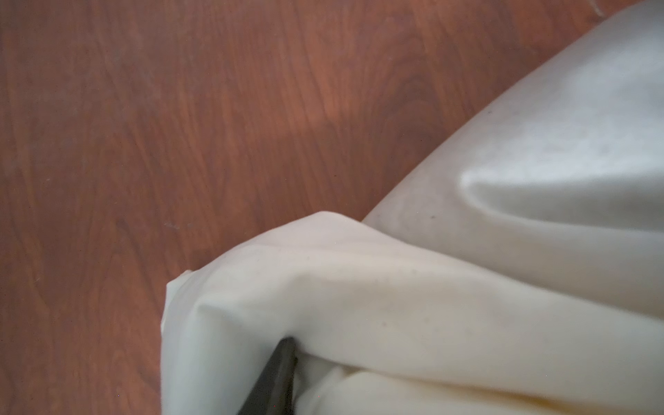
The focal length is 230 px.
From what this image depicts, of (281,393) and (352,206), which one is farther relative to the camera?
(352,206)

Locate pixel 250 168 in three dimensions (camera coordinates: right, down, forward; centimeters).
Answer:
(-5.6, -3.1, 17.2)

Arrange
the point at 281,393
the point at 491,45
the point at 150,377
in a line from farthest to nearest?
1. the point at 150,377
2. the point at 491,45
3. the point at 281,393

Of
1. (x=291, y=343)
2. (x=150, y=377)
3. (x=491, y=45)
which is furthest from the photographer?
(x=150, y=377)

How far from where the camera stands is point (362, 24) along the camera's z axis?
0.165m

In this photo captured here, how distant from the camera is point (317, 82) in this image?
168 millimetres

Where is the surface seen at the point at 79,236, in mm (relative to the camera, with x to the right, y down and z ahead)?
(-204, 17, 192)

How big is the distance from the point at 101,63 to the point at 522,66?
321mm

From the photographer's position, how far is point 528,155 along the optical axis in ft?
0.238

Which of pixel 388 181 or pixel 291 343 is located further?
pixel 388 181

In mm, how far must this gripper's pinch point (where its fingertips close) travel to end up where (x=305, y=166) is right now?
109

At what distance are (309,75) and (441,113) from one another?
0.096 metres

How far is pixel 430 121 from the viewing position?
0.511ft

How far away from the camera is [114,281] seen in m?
0.185

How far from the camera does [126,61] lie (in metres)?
0.193

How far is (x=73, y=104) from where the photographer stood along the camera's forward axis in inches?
7.81

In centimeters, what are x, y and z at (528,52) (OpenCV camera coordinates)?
(13.0, -9.7, 15.0)

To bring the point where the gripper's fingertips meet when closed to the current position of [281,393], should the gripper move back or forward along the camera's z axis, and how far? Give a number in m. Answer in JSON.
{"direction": "back", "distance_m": 0.029}

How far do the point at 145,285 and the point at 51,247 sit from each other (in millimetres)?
96

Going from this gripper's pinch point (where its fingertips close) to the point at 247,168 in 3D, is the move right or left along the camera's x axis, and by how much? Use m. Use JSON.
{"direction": "left", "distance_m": 0.059}

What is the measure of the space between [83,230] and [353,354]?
24.0 cm

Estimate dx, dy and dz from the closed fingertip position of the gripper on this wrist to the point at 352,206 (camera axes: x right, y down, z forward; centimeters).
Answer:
(1.8, -5.5, 6.5)

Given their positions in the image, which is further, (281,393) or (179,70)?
(179,70)

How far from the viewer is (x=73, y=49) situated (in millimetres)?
201

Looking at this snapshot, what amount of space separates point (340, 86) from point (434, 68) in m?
0.064

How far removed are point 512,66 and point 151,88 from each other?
0.264 meters

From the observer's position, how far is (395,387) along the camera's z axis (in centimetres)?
6.9
